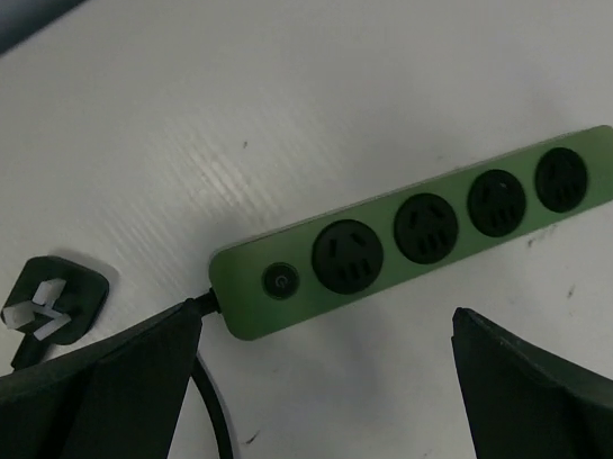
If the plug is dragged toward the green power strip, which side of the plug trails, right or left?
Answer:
Left.
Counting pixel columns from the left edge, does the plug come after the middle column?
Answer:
No.
